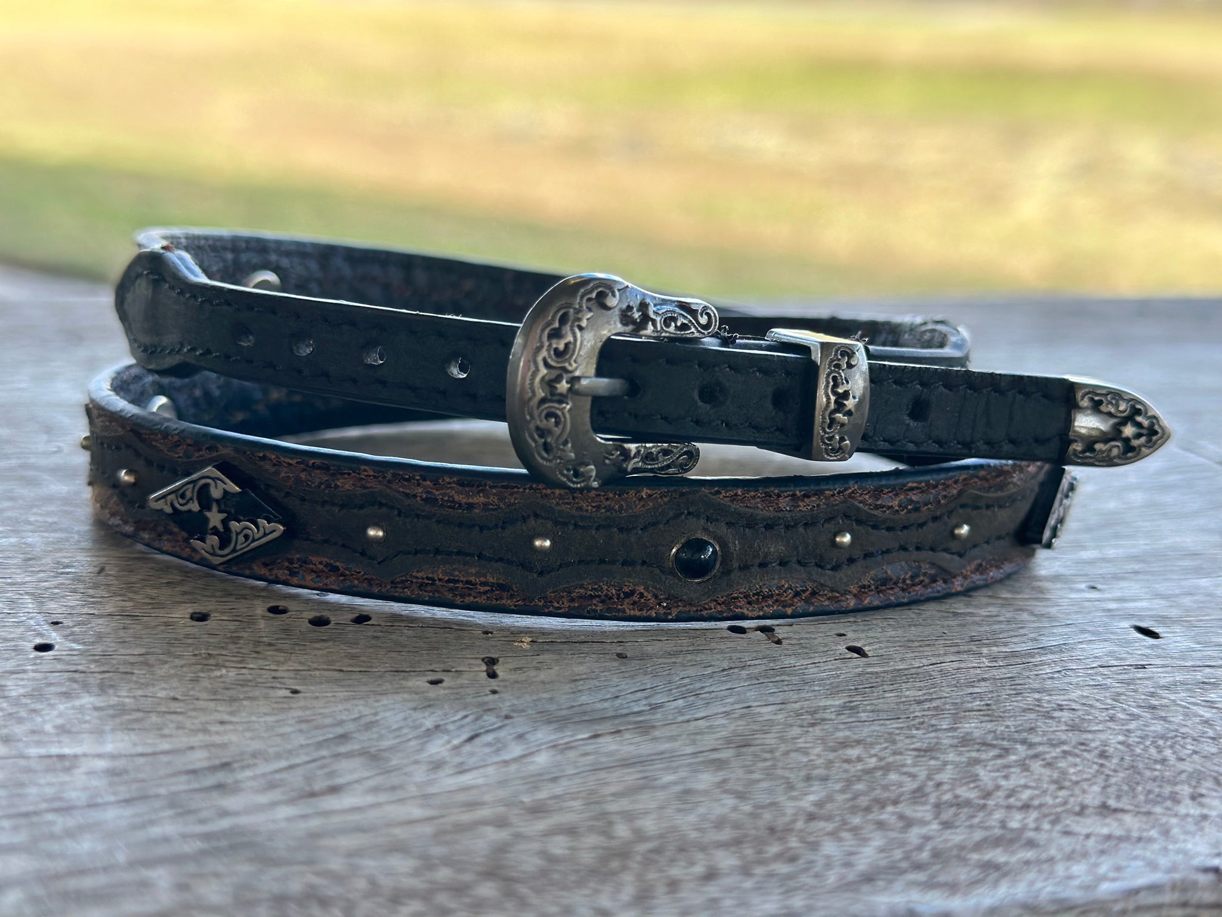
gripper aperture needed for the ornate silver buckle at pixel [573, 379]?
I'd say 1.8 in.
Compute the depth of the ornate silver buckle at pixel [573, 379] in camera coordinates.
Around 15.1 in.
